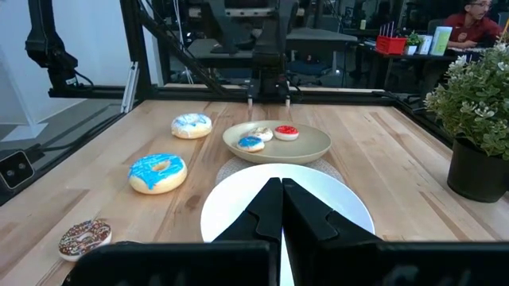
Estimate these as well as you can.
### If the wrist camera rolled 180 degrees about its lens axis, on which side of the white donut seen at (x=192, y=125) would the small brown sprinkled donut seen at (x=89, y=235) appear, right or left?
Right.

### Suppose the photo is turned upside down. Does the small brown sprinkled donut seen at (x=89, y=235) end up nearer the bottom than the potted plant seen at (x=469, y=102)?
No.

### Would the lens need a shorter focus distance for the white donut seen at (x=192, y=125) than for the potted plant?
No.

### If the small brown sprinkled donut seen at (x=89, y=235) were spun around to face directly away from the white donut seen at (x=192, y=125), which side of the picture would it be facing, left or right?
Left.

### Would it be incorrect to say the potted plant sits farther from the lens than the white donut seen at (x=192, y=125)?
Yes.

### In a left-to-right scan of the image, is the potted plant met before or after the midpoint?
After.

